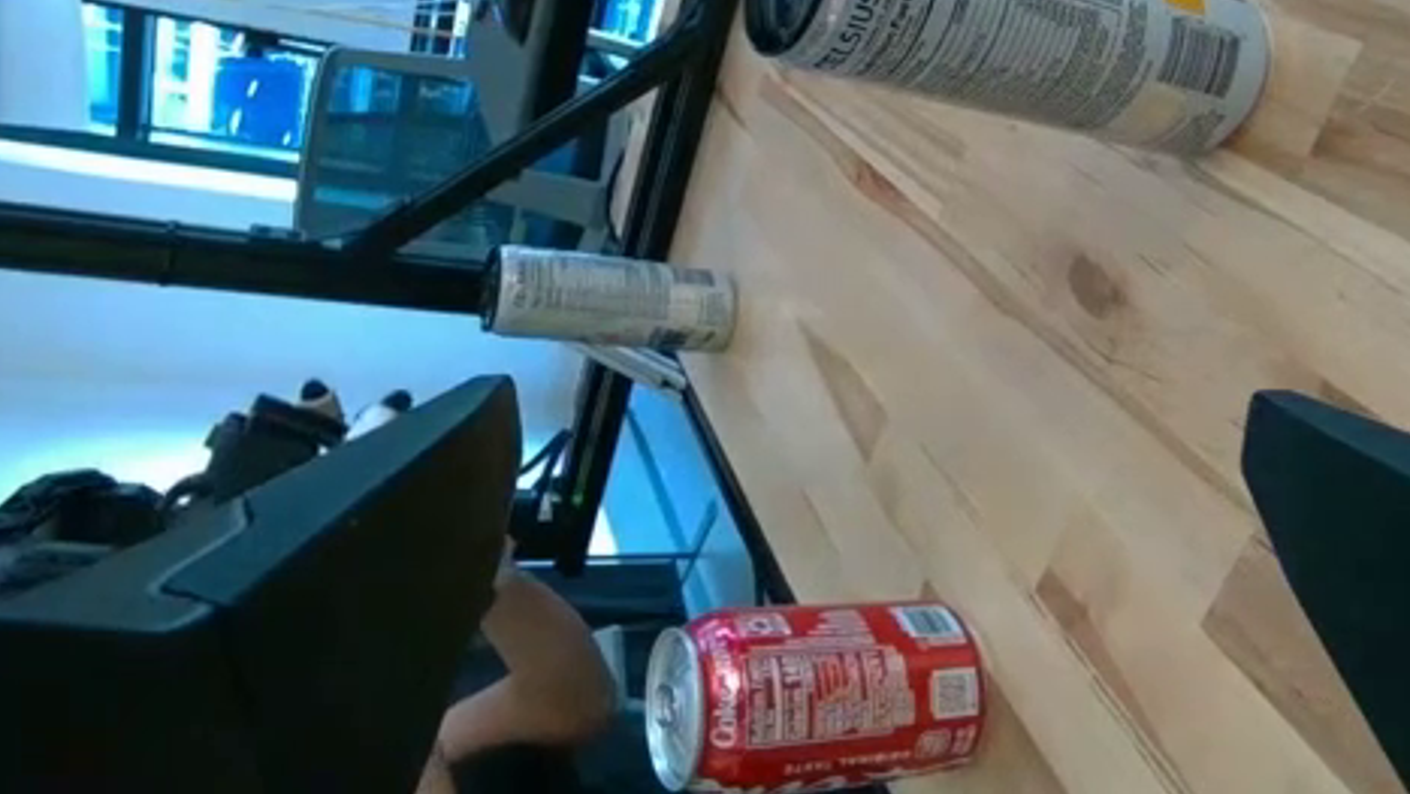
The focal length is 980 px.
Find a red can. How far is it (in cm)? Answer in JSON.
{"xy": [810, 698], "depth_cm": 34.8}
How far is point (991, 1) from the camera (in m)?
0.256
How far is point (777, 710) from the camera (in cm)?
34.1
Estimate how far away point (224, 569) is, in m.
0.062
